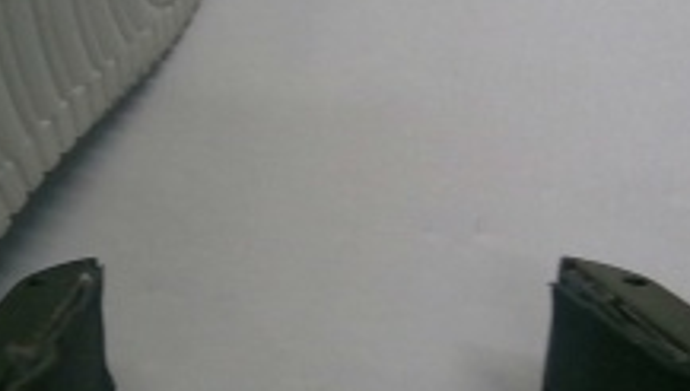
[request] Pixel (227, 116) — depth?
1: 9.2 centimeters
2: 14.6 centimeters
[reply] 2
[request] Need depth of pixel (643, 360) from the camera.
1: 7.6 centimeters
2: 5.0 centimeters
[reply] 1
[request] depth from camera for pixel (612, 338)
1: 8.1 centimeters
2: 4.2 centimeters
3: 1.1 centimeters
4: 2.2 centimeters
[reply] 1
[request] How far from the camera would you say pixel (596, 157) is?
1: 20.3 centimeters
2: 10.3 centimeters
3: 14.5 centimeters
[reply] 3
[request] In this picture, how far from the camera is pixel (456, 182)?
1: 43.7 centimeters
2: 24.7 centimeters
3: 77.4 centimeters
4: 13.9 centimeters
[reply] 4
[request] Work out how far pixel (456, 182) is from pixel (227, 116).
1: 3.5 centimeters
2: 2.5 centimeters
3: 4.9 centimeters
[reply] 3
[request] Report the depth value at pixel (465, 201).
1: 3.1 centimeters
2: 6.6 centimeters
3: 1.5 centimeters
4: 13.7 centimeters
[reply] 4
